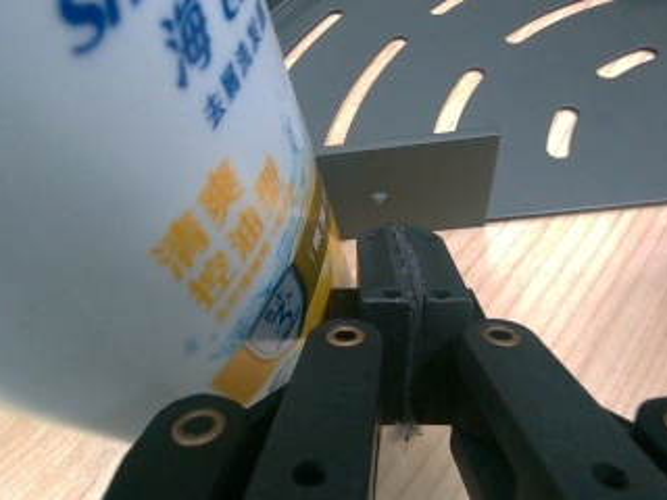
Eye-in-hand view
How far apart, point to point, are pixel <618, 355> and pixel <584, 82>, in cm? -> Looks like 10.8cm.
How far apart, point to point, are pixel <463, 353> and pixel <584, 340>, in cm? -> Looks like 6.7cm.
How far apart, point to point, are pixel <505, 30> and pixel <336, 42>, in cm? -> Looks like 7.5cm.
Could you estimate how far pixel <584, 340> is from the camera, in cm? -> 11.9cm or so.
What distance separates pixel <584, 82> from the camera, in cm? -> It's 16.8cm away.
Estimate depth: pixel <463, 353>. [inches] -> Its depth is about 2.8in.
